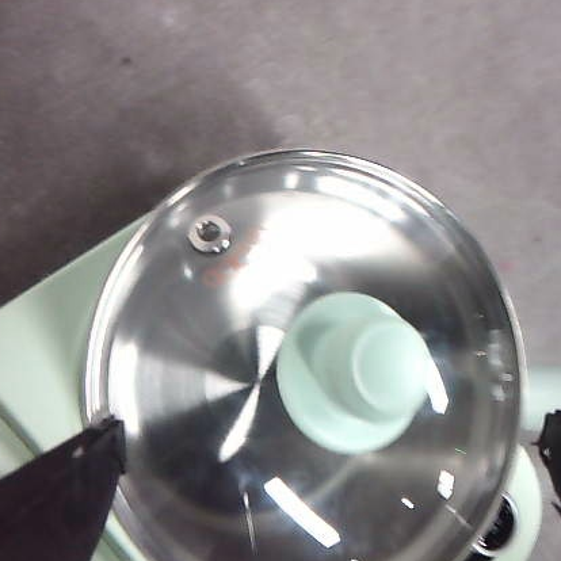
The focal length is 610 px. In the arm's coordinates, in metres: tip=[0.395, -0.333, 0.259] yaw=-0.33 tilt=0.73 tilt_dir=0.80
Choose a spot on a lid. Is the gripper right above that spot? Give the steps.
Lid: pixel (305, 380)
Going straight down, the gripper lands at: (252, 446)
Offset right in the picture ≈ 0.011 m
Offset up in the picture ≈ 0.018 m
Picture right, in the arm's axes = (cos(yaw), sin(yaw)) = (cos(-0.33), sin(-0.33)) = (0.946, -0.324)
Picture up, in the arm's axes = (-sin(yaw), cos(yaw)) = (0.324, 0.946)
Move = offset right × picture right + offset up × picture up = 0.011 × (0.946, -0.324) + 0.018 × (0.324, 0.946) = (0.016, 0.013) m
New position = tip + move = (0.395, -0.333) + (0.016, 0.013) = (0.411, -0.320) m
Distance to move = √(0.016² + 0.013²) = 0.021 m
Lined up (within 0.02 m)? 0.021 ≥ 0.02, so no
